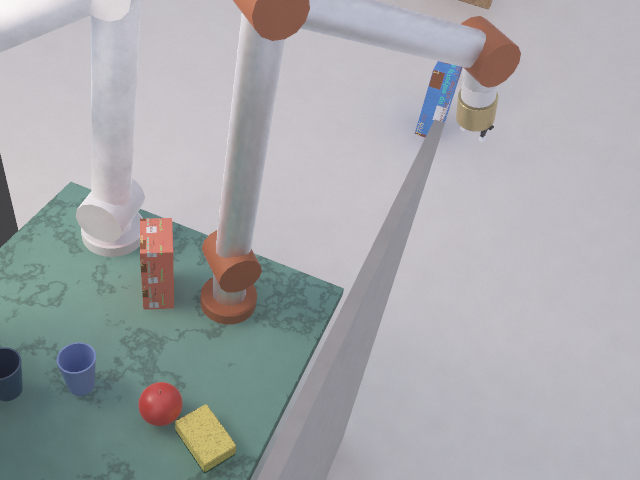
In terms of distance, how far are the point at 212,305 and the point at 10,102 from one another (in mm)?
1898

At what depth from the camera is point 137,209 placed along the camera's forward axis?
5.145ft

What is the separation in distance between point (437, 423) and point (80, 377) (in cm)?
119.0

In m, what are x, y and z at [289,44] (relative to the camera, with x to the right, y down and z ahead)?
(-0.152, -0.977, 3.513)

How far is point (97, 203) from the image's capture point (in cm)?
148.2

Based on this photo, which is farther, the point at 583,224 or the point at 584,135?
the point at 584,135

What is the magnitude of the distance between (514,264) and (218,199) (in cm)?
114.0

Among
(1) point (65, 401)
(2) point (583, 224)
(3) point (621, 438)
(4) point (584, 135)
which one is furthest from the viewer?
(4) point (584, 135)

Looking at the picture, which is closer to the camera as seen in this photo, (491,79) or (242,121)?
(242,121)

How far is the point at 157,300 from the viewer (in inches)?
57.82

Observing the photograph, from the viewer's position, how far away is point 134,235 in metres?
1.580

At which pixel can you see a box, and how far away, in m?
(157,263), 1.388 m

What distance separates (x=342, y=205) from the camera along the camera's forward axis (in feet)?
8.961

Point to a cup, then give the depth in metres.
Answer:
(78,362), 1.329 metres

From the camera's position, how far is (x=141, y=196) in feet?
5.160

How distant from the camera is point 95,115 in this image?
1336mm

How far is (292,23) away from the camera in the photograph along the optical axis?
40.56 inches

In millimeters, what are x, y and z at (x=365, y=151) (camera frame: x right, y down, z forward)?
(194, -376, 2990)

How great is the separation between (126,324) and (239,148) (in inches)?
19.51
